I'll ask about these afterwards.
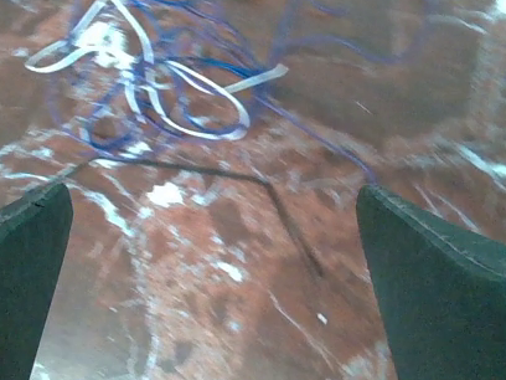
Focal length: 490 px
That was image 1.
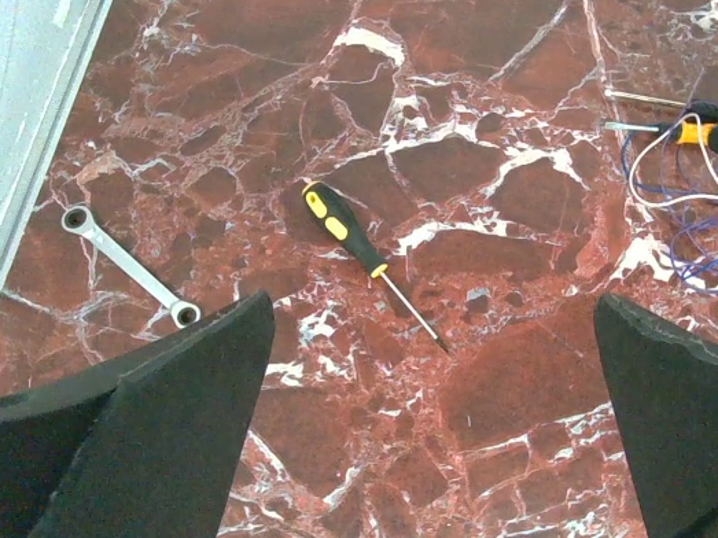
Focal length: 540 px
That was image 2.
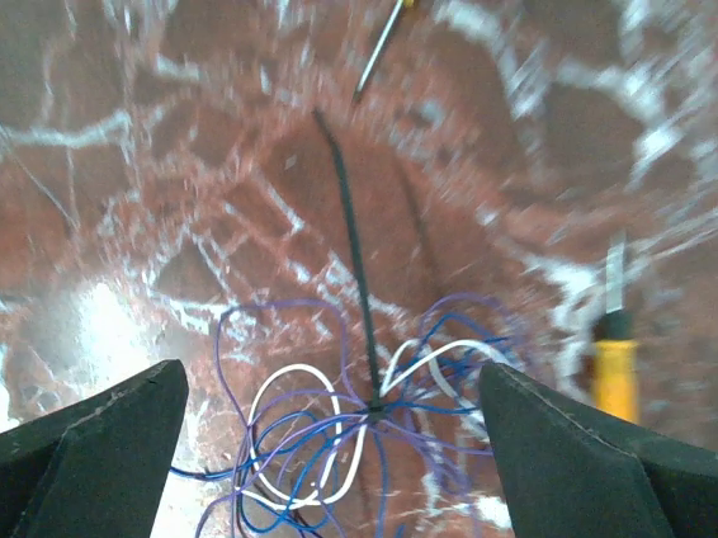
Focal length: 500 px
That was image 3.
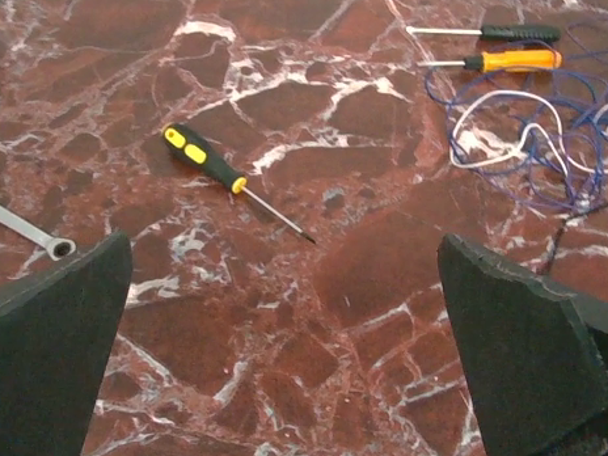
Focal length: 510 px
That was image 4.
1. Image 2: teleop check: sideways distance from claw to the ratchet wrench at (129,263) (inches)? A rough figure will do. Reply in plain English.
That's 9 inches to the left.
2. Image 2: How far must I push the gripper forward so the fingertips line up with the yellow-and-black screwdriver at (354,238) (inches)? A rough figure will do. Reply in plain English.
About 6 inches.
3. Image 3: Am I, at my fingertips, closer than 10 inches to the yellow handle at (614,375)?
Yes.
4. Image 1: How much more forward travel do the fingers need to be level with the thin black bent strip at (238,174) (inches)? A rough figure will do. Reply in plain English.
About 4 inches, forward only.
